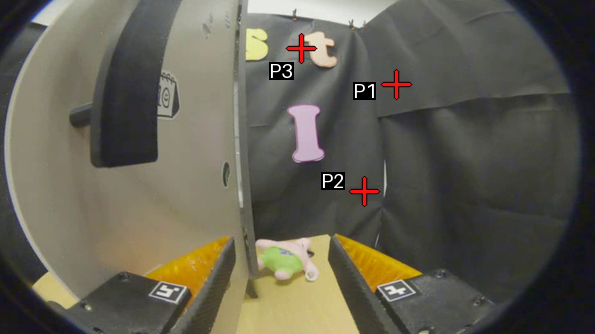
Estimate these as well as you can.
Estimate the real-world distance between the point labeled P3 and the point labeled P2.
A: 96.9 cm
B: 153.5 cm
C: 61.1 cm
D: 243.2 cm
A
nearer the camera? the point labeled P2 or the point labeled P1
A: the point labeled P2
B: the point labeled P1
B
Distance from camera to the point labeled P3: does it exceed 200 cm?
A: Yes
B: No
B
